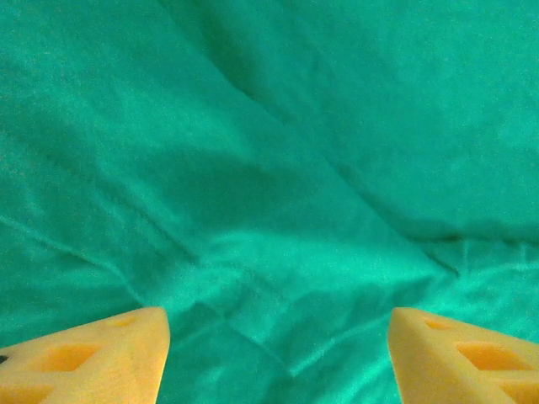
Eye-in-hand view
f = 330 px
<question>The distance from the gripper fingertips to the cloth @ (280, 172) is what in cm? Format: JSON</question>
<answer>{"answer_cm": 5.7}</answer>
